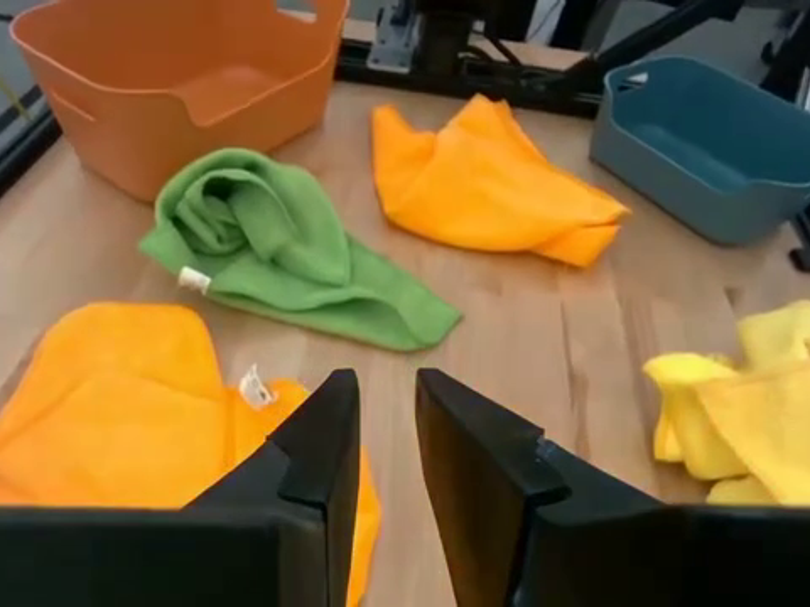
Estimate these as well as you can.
What is the current distance between the fingertips and the orange towel at column 122, row 430? (Unit: centimetres) No need to be exact. -> 26 centimetres
What is the current distance between the fingertips and the yellow towel at column 763, row 424? (Unit: centimetres) No need to be exact. -> 29 centimetres
What is the current distance between the fingertips and the cloth at column 250, row 230? (Unit: centimetres) No need to be exact. -> 31 centimetres
